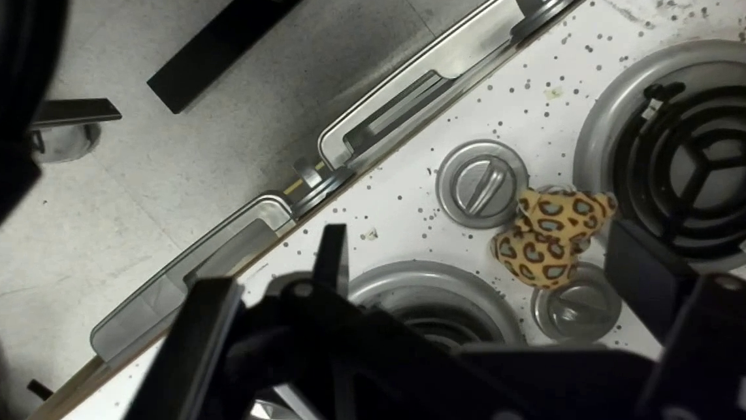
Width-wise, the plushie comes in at 4 cm.
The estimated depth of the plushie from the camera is 26 cm.
